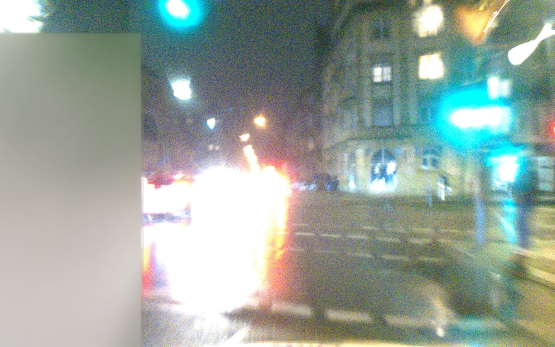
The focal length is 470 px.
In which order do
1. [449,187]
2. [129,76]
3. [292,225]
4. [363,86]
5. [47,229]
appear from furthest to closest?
[129,76], [363,86], [449,187], [292,225], [47,229]

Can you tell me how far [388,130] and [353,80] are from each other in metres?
7.31

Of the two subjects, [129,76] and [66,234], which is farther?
[129,76]

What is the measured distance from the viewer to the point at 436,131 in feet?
127

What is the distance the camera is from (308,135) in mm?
75986

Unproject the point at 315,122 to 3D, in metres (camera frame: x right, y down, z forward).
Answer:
(4.62, -6.33, 64.68)

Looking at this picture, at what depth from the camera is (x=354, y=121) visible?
44.7 m

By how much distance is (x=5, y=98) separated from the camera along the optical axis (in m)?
72.6

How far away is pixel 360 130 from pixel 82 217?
3460cm

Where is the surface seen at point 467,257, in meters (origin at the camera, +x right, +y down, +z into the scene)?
(3.26, 1.45, 8.21)

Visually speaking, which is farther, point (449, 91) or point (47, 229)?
point (449, 91)

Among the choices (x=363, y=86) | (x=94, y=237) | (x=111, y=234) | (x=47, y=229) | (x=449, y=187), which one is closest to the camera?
(x=47, y=229)

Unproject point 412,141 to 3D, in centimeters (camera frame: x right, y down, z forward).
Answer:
(1104, -237, 3935)

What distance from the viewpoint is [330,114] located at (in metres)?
52.5

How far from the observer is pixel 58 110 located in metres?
68.2

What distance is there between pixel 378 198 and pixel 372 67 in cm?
1094

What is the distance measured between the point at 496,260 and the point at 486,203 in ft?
5.43

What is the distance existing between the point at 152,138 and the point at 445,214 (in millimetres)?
45312

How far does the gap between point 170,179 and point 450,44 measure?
10293 millimetres

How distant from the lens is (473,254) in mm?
8325

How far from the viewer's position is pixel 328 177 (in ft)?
164

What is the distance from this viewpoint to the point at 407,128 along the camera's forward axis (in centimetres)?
3924

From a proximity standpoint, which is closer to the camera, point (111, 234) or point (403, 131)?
point (111, 234)
